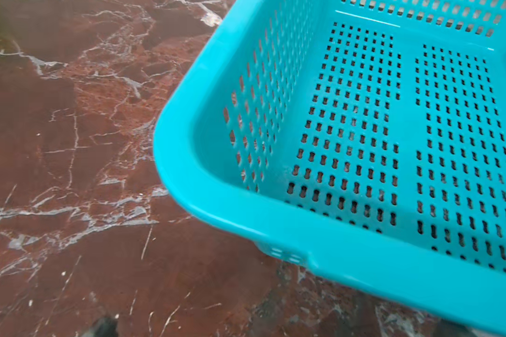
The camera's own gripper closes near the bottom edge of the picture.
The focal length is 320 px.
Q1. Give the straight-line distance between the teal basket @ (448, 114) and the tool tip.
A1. 24.8 cm.

